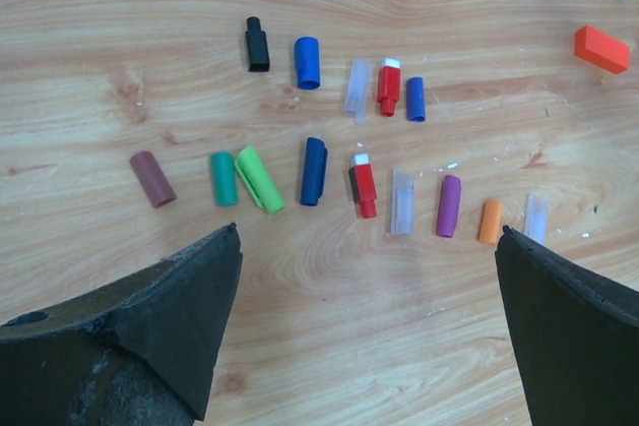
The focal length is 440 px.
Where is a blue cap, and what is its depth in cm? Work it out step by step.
Position in the image: (307, 57)
Edge pixels: (305, 36), (309, 89)
Size in pixels = sqrt((309 - 305)**2 + (89 - 36)**2) = 53 px
Actual size ~ 3.4 cm
Distance = focal length * actual size / size in pixels = 440 * 3.4 / 53 = 28.2 cm
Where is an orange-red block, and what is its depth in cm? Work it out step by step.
Position in the image: (600, 49)
Edge pixels: (575, 37), (629, 63)
Size in pixels = sqrt((629 - 575)**2 + (63 - 37)**2) = 60 px
Actual size ~ 5.5 cm
Distance = focal length * actual size / size in pixels = 440 * 5.5 / 60 = 40.3 cm
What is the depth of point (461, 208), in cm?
31.1
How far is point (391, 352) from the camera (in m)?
0.271
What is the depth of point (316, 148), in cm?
27.2
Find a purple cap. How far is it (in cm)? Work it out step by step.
Position in the image: (450, 191)
Edge pixels: (445, 237), (453, 176)
Size in pixels = sqrt((453 - 445)**2 + (237 - 176)**2) = 62 px
Actual size ~ 4.3 cm
Distance = focal length * actual size / size in pixels = 440 * 4.3 / 62 = 30.5 cm
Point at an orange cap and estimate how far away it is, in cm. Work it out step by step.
Position in the image: (490, 227)
Edge pixels: (487, 243), (495, 199)
Size in pixels = sqrt((495 - 487)**2 + (243 - 199)**2) = 45 px
Actual size ~ 3.2 cm
Distance = focal length * actual size / size in pixels = 440 * 3.2 / 45 = 31.3 cm
